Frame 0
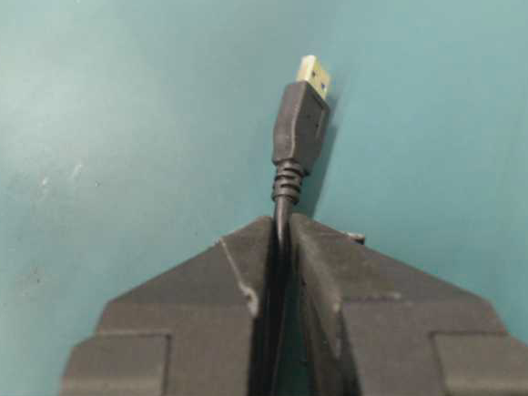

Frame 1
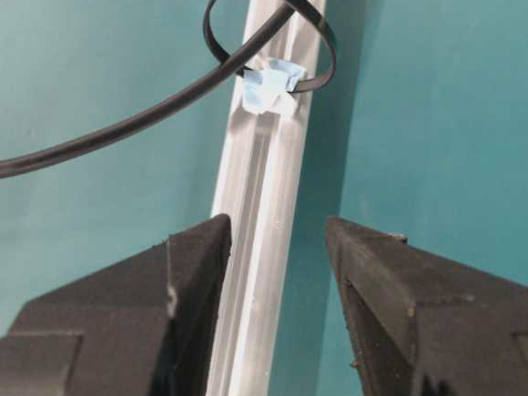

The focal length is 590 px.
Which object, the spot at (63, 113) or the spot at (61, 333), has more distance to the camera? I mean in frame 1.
Of the spot at (63, 113) and the spot at (61, 333), the more remote from the camera is the spot at (63, 113).
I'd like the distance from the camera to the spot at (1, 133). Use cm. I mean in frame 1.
In camera coordinates, the spot at (1, 133) has a depth of 23.8 centimetres.
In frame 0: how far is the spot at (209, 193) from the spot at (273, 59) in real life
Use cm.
The spot at (273, 59) and the spot at (209, 193) sit about 5.3 centimetres from each other.
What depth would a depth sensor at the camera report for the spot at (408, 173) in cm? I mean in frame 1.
Along the camera's viewing axis, the spot at (408, 173) is 24.9 centimetres out.
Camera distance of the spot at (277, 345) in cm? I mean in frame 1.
The spot at (277, 345) is at a depth of 22.5 centimetres.
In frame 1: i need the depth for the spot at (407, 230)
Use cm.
The depth of the spot at (407, 230) is 24.2 centimetres.
